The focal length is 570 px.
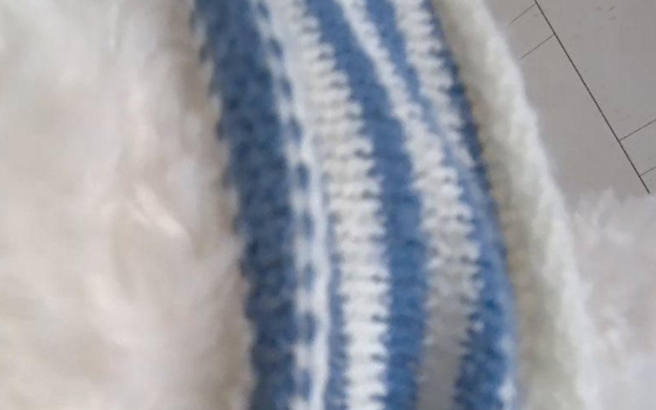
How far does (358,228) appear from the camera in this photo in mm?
67

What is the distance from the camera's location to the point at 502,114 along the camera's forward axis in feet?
0.279

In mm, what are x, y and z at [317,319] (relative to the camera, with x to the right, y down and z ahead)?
(-1, 11, 61)

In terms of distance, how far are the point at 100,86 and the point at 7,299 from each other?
0.022 m

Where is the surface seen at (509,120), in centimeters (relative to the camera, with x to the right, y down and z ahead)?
(2.0, -0.8, 8.5)

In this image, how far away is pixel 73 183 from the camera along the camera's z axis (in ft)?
0.178

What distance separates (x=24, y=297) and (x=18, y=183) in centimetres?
1.1

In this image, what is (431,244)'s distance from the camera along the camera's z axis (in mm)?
74

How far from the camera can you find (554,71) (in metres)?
0.734

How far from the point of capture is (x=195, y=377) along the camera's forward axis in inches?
2.31

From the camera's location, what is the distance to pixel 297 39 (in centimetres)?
6.8

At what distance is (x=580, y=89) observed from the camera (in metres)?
0.724

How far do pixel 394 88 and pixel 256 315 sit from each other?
1.23 inches

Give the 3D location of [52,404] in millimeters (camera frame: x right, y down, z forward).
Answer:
(-28, 19, 51)

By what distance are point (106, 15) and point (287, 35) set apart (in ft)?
0.063

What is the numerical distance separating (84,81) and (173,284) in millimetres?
21

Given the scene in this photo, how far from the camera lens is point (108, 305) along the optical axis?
5.4cm
